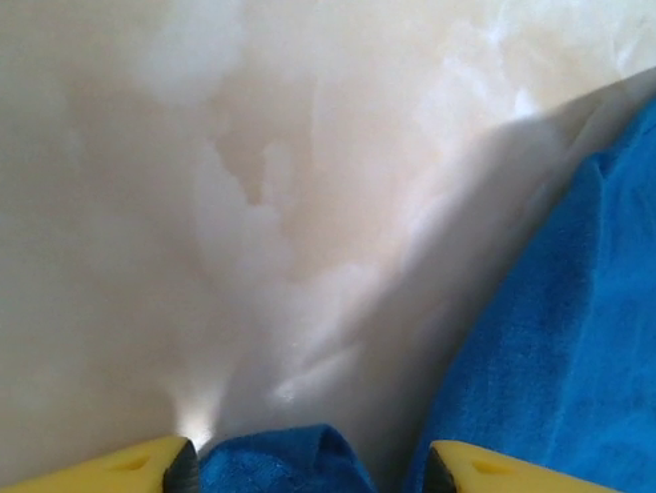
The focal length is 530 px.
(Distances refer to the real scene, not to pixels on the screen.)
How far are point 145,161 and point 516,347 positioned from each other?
8.4cm

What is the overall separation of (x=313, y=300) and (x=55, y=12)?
0.211ft

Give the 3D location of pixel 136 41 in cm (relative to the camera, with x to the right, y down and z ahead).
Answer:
(-2.9, -3.1, 8.1)

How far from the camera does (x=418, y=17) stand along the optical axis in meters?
0.111

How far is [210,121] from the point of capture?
0.291 feet

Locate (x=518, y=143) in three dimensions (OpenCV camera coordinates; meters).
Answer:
(0.047, -0.026, 0.133)

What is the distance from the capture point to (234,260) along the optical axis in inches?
3.70

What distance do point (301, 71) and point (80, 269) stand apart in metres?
0.052

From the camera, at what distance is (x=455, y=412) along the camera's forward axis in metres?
0.108

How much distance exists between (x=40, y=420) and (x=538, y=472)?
7.6cm

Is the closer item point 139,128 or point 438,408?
point 139,128

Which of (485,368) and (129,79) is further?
(485,368)

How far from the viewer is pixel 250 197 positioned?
94 millimetres

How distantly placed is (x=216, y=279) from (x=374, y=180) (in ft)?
0.129

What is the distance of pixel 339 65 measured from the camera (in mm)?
102

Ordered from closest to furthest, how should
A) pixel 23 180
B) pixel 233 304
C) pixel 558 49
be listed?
pixel 23 180 < pixel 233 304 < pixel 558 49

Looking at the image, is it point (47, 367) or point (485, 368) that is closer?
point (47, 367)

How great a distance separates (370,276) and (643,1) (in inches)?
4.76

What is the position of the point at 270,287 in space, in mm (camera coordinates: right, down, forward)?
(-11, 8, 99)

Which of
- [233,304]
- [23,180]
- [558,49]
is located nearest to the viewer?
[23,180]

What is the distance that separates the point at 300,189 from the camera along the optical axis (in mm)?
100

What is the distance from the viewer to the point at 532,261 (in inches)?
4.92

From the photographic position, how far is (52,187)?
3.00 inches
